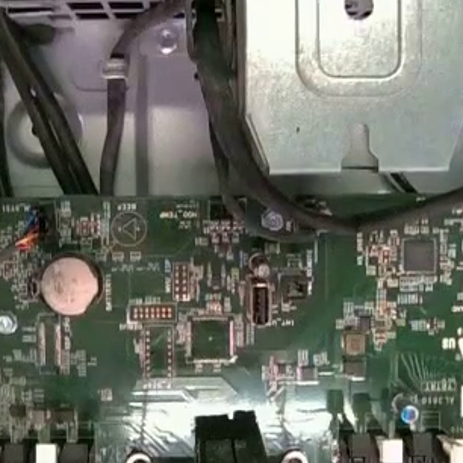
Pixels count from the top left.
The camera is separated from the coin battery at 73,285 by 206 millimetres.
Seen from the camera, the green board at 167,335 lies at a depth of 213 millimetres.
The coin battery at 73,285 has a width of 20 millimetres.
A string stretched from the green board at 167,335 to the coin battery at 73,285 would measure 38 millimetres.
